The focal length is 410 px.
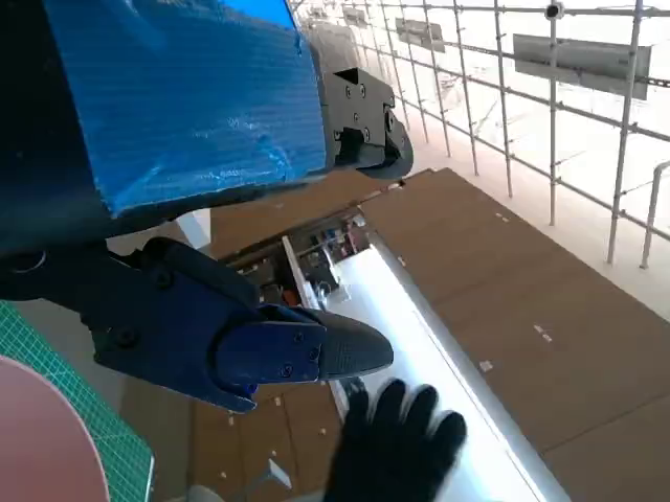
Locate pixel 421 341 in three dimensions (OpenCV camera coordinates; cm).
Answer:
(54.7, 54.9, 256.3)

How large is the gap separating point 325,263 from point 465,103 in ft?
6.928

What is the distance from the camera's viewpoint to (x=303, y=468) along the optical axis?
6.053 feet

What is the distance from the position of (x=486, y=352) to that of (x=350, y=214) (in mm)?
1782

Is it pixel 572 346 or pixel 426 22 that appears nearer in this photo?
pixel 572 346

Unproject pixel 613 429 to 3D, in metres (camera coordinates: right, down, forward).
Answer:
(1.129, 0.709, 1.637)

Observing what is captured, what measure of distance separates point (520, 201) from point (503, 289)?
4.486 ft

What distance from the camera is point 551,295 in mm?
2246

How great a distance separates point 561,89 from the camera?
9.705 ft

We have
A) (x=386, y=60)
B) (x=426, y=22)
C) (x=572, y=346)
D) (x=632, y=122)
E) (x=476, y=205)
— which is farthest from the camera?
(x=386, y=60)

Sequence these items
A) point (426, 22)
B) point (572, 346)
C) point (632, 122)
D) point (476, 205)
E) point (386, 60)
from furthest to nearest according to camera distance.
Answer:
point (386, 60), point (426, 22), point (476, 205), point (632, 122), point (572, 346)

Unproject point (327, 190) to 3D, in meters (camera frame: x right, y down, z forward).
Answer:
(-0.064, -0.616, 4.036)

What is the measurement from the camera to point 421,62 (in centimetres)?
428.6

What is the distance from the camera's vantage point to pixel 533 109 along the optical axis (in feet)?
10.726

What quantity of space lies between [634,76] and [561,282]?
132.6cm

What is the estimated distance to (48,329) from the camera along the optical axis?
1472 millimetres

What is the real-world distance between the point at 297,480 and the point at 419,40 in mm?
4198

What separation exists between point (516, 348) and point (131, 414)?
1824 mm

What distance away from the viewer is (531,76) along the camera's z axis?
124.27 inches

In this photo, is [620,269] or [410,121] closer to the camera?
[620,269]

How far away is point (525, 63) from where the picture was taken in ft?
10.227

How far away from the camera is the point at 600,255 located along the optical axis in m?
2.735

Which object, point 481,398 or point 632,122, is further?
point 632,122
